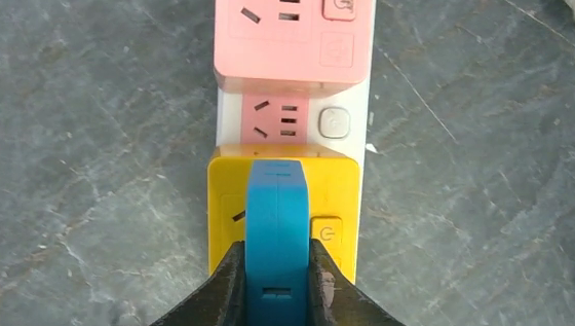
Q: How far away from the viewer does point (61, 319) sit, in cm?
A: around 25.5 cm
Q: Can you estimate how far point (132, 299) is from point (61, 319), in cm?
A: around 4.4 cm
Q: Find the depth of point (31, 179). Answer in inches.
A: around 9.7 in
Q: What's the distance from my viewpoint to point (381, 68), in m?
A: around 0.266 m
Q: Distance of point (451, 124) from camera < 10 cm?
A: nope
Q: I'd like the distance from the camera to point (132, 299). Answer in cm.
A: around 25.9 cm
